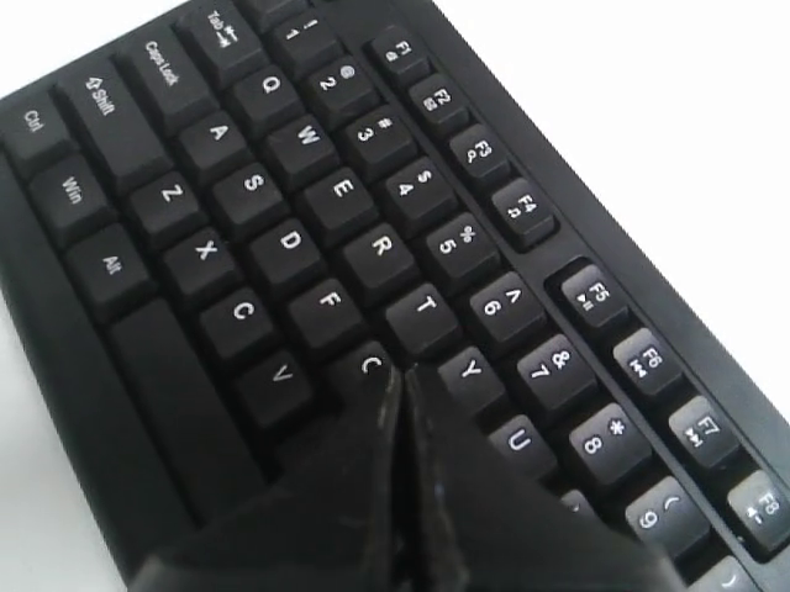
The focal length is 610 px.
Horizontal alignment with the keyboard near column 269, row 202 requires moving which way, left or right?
It's left for the keyboard near column 269, row 202.
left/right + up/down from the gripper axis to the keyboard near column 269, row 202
The gripper should go 3.3 cm left and 3.5 cm up.
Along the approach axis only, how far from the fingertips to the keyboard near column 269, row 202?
Something like 5.2 cm.
